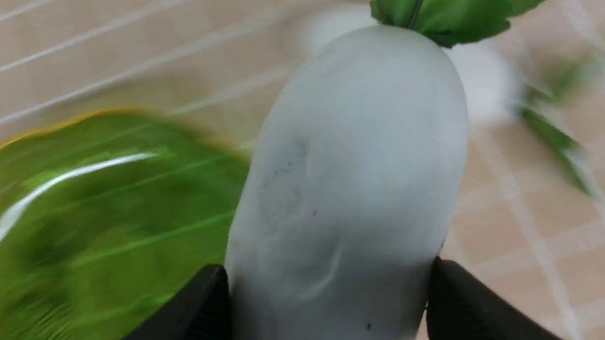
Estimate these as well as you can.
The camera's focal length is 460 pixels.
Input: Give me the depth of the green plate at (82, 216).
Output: 28.5 centimeters
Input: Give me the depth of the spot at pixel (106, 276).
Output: 29.1 centimeters
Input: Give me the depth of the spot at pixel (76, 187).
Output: 27.6 centimeters
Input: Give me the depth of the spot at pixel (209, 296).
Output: 9.9 centimeters
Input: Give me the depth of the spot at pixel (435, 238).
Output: 10.5 centimeters
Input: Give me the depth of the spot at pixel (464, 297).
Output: 9.2 centimeters
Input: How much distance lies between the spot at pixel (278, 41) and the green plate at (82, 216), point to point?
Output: 16.6 centimeters
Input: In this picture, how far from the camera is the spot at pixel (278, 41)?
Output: 30.4 centimeters
